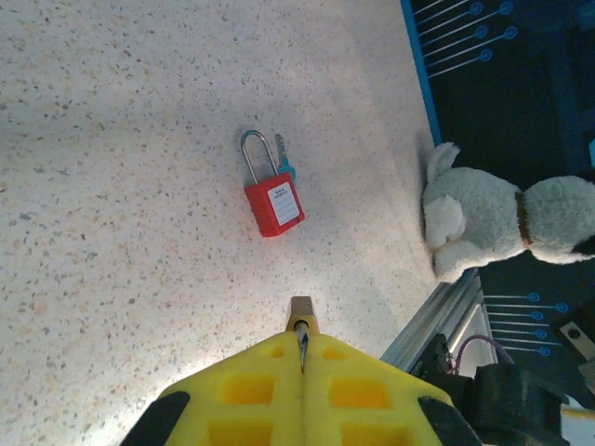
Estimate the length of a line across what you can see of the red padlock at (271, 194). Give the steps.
True size: about 9.2 cm
Edge pixels: (247, 131), (285, 231)
Apparent size = sqrt((285 - 247)^2 + (231 - 131)^2) = 107 px
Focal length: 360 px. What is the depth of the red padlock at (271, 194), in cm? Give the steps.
Depth = focal length * true size / apparent size = 360 * 9.2 / 107 = 31.0 cm
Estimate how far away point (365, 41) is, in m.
0.477
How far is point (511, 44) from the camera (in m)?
0.557
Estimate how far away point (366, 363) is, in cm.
7.3
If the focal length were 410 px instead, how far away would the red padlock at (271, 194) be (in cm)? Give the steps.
Depth = focal length * true size / apparent size = 410 * 9.2 / 107 = 35.3 cm
